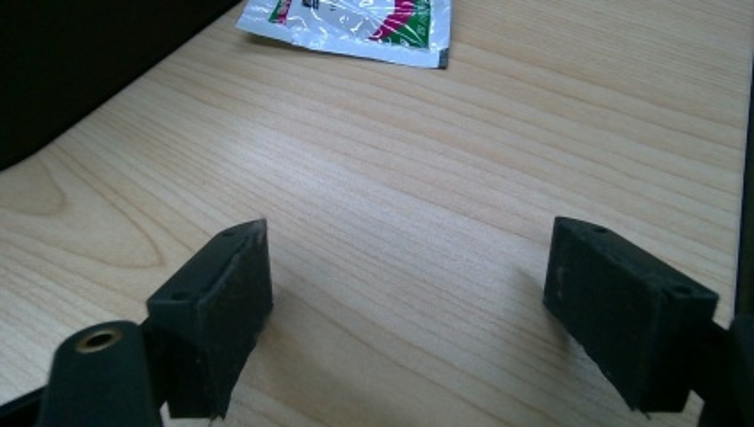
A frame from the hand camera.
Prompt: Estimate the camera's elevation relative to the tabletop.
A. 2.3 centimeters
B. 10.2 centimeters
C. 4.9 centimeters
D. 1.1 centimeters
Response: B. 10.2 centimeters

